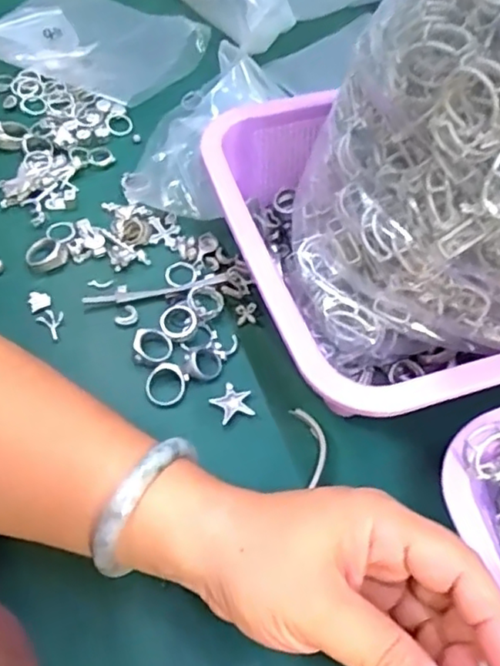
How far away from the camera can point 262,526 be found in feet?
0.799

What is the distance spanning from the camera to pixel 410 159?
0.281 metres

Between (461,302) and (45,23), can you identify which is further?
(45,23)

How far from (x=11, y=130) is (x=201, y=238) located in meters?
0.181

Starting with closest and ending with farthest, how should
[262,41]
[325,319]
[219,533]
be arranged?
[219,533]
[325,319]
[262,41]

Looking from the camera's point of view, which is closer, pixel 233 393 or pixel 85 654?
pixel 85 654

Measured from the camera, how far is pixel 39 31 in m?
0.543

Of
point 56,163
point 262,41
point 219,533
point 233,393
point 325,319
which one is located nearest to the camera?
point 219,533

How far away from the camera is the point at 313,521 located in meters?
0.241

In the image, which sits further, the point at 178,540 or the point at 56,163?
the point at 56,163

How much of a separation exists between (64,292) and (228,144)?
0.146 m

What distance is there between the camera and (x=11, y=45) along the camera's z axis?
0.512 m

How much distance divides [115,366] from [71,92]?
263 millimetres

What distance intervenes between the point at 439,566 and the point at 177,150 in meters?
0.310

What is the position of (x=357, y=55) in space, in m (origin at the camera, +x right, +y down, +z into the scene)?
(0.052, -0.136, 0.296)

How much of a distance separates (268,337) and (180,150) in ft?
0.486

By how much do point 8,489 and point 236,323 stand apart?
17.4cm

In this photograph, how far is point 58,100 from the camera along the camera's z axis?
49.5 centimetres

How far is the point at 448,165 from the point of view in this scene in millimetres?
246

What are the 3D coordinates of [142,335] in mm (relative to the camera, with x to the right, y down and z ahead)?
(-67, 1, 379)

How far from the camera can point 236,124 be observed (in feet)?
1.275

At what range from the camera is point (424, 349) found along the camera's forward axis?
1.139 feet

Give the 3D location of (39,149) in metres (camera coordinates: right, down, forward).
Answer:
(-0.164, -0.143, 0.458)
